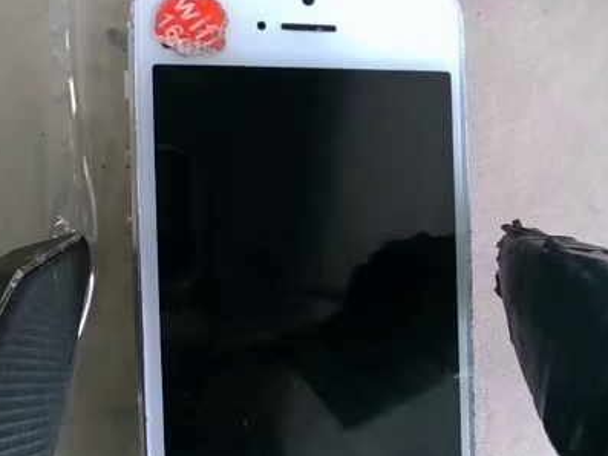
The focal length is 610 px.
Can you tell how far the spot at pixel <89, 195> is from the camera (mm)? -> 100 millimeters
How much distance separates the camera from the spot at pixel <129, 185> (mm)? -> 102 millimeters
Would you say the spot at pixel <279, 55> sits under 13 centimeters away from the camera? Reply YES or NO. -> YES
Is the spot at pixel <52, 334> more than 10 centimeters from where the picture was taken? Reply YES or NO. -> NO
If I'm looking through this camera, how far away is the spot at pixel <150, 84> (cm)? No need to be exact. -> 9 centimeters
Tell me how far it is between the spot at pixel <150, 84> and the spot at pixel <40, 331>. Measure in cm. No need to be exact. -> 4 centimeters
